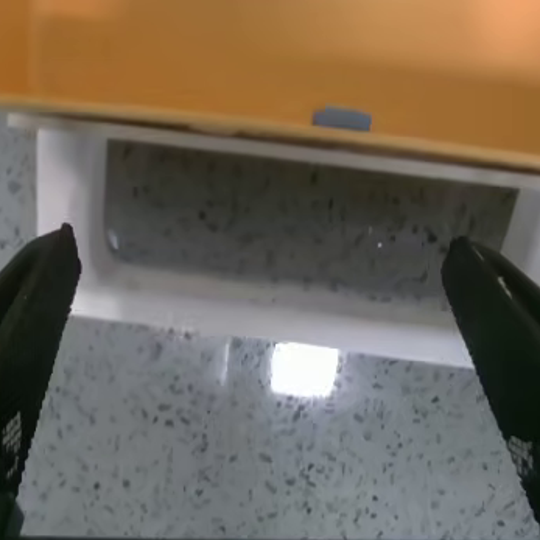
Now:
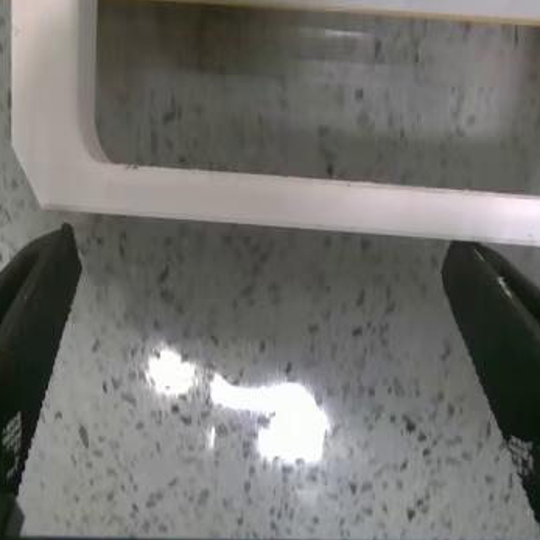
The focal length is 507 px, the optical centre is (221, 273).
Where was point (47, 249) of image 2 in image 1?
on the gripper
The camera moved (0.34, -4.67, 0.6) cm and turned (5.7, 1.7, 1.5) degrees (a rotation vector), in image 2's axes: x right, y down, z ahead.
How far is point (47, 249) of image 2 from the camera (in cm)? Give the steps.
In image 1: it moves with the camera, so can't triangulate
Depth by eye ≈ 10.9 cm
